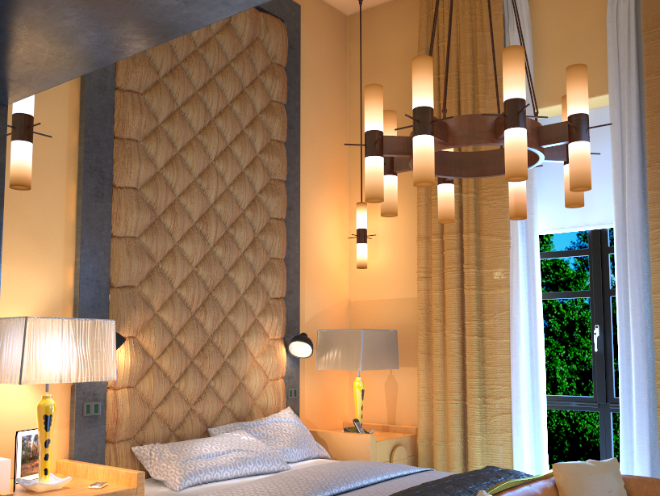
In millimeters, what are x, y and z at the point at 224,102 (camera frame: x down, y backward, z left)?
(-991, -4941, 718)

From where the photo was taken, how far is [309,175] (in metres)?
5.75

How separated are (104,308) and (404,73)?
3207 millimetres

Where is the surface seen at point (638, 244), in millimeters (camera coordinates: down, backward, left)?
(-22, -4515, -1950)

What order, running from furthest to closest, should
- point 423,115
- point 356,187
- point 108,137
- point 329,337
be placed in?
point 356,187, point 329,337, point 108,137, point 423,115

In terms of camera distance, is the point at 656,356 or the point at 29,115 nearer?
the point at 29,115

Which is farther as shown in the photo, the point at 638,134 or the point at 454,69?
the point at 454,69

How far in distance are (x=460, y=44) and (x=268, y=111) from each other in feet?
5.00

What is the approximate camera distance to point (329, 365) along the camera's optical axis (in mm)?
5202

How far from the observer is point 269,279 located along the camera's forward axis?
5133 mm

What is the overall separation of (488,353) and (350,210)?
1.79m

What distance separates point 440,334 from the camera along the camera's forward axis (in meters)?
5.23

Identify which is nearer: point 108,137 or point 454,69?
point 108,137

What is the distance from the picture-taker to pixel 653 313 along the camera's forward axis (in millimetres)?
4434

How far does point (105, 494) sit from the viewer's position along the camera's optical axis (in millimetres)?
3226

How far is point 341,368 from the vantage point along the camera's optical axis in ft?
16.8

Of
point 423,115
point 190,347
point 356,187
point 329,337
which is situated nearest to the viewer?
point 423,115

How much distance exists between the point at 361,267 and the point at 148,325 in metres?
1.98

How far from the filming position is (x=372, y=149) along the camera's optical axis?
324cm

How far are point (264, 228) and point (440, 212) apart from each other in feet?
5.80

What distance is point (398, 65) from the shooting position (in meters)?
5.99

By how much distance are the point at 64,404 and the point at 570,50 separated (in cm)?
404

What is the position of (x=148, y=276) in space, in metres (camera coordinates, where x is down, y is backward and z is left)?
(0.17, -4.31, 1.10)
